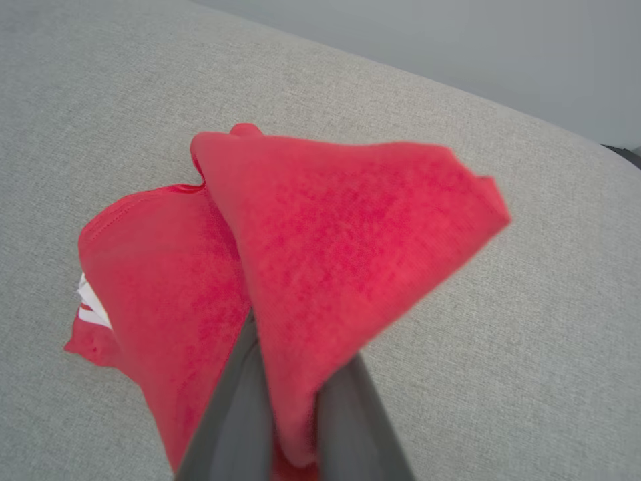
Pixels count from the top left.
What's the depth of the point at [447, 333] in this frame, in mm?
245 mm
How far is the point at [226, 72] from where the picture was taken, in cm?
30.5 cm
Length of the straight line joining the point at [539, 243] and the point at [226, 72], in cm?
31.5 cm
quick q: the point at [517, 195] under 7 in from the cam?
no
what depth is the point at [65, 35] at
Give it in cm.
29.5 cm
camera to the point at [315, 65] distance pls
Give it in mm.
335 mm
